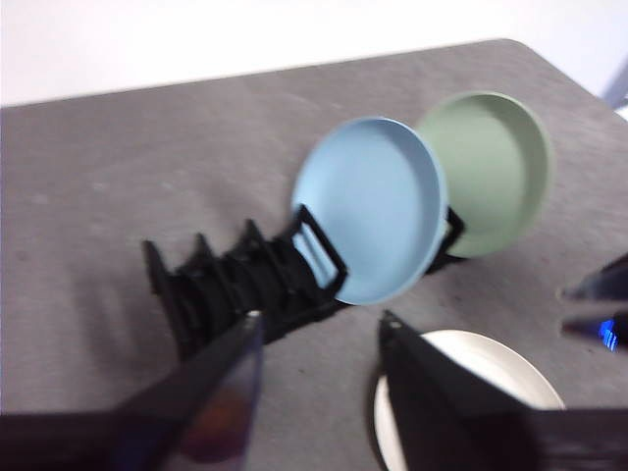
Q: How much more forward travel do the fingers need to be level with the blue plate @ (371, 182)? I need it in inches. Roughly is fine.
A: 15 inches along the approach axis.
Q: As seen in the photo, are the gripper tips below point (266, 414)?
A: No.
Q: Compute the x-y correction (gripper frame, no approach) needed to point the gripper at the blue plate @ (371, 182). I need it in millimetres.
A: Shift 56 millimetres to the right and 47 millimetres down.
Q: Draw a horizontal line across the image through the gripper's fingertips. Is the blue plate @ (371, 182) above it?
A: Yes.
